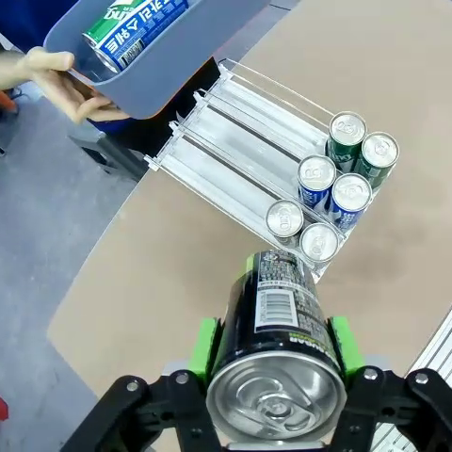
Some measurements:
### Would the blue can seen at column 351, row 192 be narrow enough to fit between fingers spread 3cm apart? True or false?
False

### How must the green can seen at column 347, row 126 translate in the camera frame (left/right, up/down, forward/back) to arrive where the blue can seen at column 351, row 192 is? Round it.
0cm right / 9cm down / 2cm back

